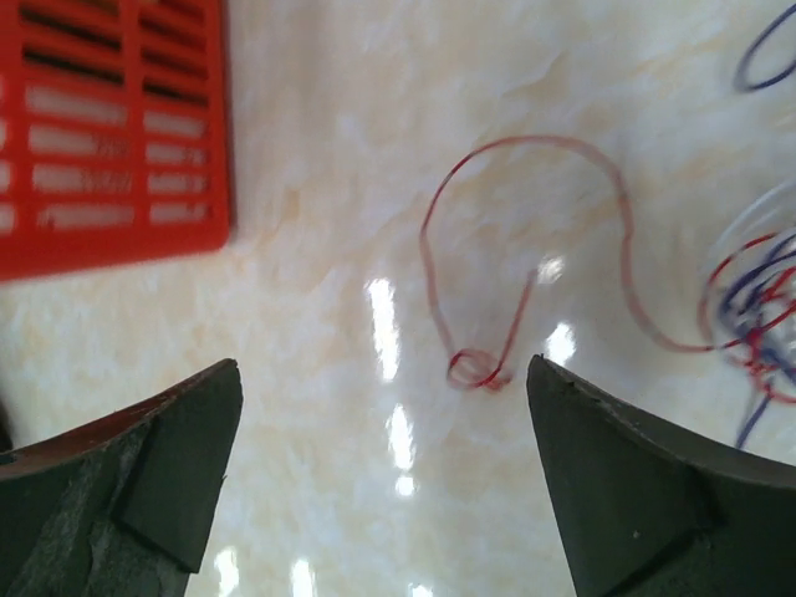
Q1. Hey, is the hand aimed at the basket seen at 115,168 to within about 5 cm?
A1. no

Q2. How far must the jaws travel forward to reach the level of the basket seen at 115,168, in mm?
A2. 100 mm

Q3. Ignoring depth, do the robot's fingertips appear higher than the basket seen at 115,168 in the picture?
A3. no

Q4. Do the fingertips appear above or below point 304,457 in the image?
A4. above

